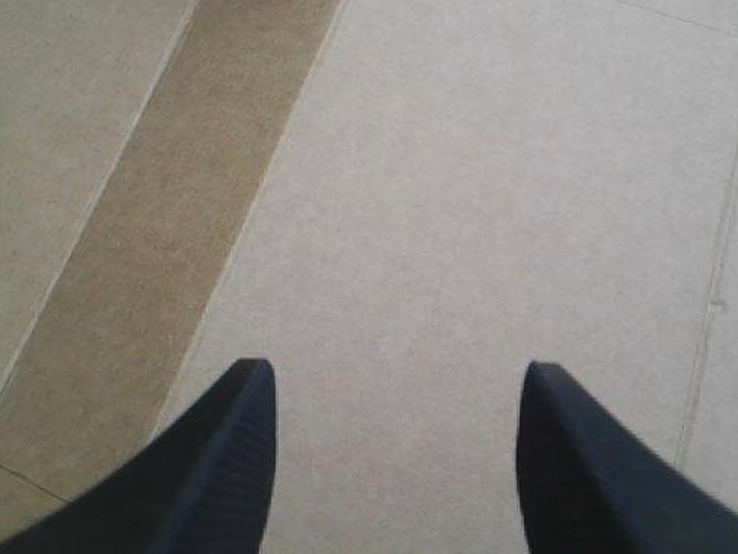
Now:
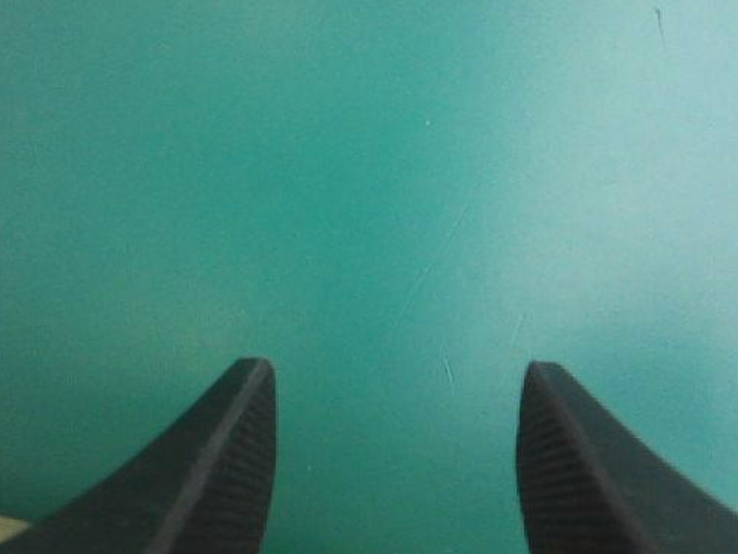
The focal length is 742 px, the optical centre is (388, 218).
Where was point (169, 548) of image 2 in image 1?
on the gripper
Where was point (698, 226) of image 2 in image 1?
out of view
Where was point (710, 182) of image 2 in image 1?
out of view
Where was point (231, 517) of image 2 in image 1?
on the gripper
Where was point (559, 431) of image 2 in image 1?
on the gripper
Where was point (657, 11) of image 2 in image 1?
out of view
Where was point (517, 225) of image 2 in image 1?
out of view
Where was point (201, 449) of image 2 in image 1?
on the gripper
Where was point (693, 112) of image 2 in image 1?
out of view
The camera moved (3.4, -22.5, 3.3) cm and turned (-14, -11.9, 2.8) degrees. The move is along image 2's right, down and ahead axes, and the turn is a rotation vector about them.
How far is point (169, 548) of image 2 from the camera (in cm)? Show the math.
Same point in image 1: it moves with the camera, so can't triangulate
Estimated depth: about 7.0 cm
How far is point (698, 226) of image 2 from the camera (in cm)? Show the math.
Same point in image 1: out of view, so can't triangulate
Estimated depth: about 26.6 cm
